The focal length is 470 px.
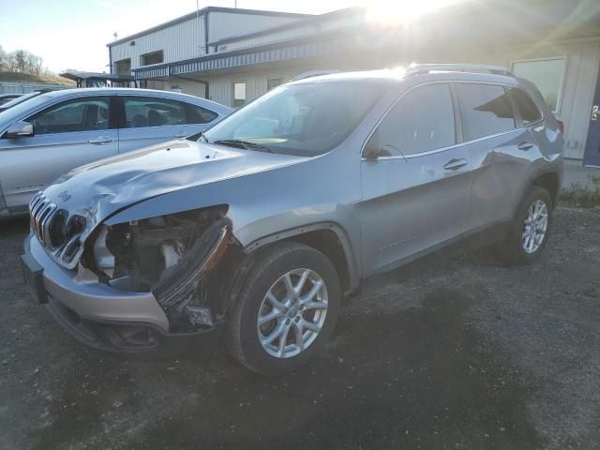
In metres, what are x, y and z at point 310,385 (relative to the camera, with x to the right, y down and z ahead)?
(0.06, 0.94, 2.74)

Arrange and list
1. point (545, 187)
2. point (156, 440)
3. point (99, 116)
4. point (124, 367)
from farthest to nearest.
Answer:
point (99, 116) > point (545, 187) > point (124, 367) > point (156, 440)

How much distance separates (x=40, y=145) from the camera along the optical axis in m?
5.28

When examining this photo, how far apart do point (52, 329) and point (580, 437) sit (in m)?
3.33

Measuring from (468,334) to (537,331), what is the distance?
1.78 ft

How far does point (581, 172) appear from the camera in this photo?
9.45 meters

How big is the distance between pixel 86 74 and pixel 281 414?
18.1 m

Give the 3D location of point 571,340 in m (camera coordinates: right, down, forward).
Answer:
(1.91, 0.82, 3.31)

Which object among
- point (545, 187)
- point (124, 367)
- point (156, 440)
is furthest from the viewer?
point (545, 187)

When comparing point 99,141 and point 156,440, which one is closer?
point 156,440

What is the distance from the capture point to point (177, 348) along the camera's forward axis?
2.35m

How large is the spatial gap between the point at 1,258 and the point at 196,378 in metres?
3.06

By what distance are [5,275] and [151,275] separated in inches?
107

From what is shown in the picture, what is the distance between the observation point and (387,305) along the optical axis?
383cm

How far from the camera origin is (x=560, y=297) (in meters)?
4.05

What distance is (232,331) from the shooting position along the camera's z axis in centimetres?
248

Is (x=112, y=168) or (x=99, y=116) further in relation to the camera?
(x=99, y=116)

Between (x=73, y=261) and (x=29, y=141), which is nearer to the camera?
(x=73, y=261)

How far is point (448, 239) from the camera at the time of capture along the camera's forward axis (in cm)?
365

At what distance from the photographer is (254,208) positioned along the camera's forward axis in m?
2.47

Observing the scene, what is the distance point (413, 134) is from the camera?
3354mm

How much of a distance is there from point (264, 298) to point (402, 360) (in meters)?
1.06

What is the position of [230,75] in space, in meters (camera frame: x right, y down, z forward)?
(-3.10, -6.64, 20.91)
